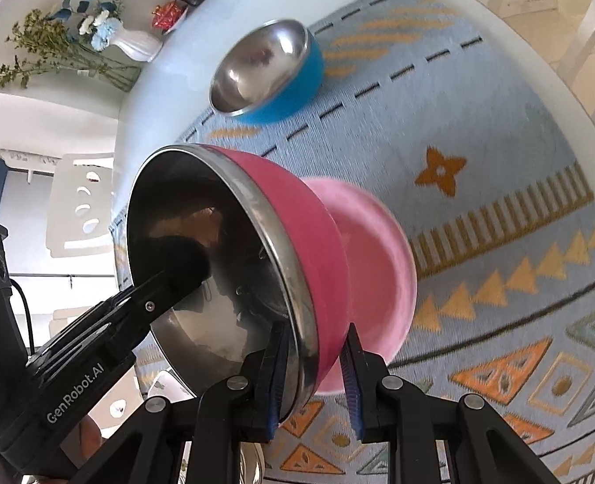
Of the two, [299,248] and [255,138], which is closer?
[299,248]

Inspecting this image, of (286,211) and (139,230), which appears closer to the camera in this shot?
(286,211)

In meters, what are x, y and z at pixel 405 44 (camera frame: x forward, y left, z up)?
(0.195, -0.100, 0.194)

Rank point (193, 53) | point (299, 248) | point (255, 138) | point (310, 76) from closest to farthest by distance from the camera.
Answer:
point (299, 248)
point (310, 76)
point (255, 138)
point (193, 53)

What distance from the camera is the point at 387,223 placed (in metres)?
0.139

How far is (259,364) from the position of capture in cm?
8.5

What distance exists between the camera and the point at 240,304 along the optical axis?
144mm

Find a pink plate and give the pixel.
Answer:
(377, 258)

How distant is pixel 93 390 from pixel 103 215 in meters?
0.775

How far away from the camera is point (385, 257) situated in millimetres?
139

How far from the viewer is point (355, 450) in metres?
0.187

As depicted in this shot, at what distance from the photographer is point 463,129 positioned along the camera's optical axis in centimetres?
16.8

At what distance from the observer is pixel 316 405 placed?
21.4cm

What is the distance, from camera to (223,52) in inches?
14.05

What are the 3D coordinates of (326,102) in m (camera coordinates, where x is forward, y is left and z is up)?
(0.239, -0.026, 0.136)

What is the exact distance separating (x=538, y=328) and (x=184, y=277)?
0.229 m

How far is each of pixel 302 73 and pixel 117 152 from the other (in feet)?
2.109

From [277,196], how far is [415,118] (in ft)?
0.562
